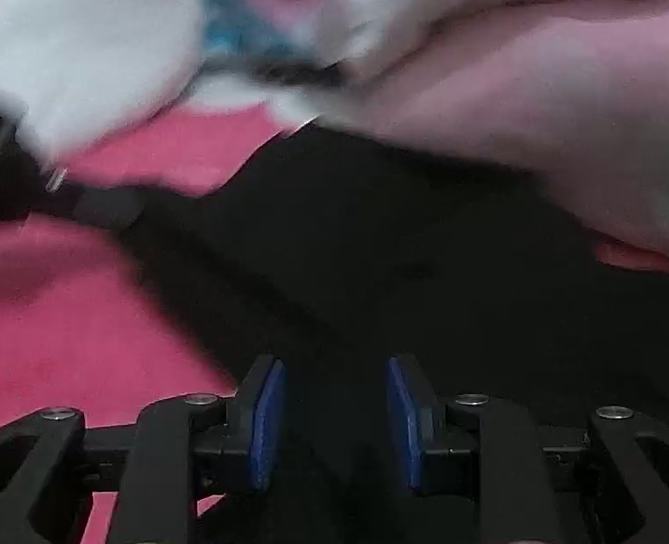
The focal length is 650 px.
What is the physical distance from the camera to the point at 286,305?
23.2 cm

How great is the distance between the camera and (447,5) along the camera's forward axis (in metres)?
0.270

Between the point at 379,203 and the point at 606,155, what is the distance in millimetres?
97

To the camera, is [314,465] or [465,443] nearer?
[465,443]

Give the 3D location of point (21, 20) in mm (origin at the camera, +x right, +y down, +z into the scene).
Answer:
(-175, -136, 313)

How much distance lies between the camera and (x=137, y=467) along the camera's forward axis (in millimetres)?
76

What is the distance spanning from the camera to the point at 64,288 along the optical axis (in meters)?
0.242

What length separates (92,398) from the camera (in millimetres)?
199

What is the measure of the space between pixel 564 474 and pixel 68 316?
0.195 m

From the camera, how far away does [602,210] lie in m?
0.263

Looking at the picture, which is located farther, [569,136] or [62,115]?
[62,115]

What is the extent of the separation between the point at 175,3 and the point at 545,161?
0.235m

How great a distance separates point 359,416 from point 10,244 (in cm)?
17.4

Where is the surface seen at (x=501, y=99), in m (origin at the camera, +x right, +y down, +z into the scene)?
(0.069, -0.070, 0.255)

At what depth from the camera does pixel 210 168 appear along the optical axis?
0.317 metres

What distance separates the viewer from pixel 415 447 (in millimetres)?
93

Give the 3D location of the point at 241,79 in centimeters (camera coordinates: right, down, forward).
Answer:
(-5.9, -12.1, 39.8)

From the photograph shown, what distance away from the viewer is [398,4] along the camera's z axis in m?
0.279

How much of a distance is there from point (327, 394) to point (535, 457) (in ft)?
0.375

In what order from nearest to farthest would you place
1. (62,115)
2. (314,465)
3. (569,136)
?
(314,465), (569,136), (62,115)

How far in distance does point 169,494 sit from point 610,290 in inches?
8.04

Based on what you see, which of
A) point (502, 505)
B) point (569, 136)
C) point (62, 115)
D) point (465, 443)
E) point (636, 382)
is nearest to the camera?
point (502, 505)
